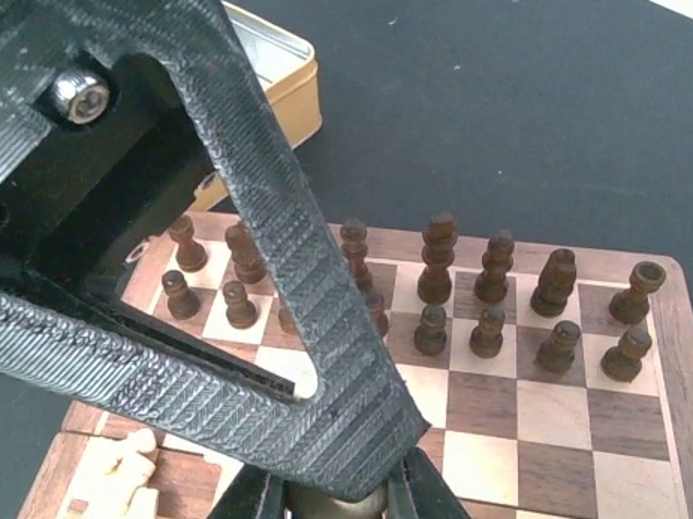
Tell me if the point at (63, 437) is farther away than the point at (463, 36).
No
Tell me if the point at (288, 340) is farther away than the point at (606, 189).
No
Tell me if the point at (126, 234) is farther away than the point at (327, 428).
Yes
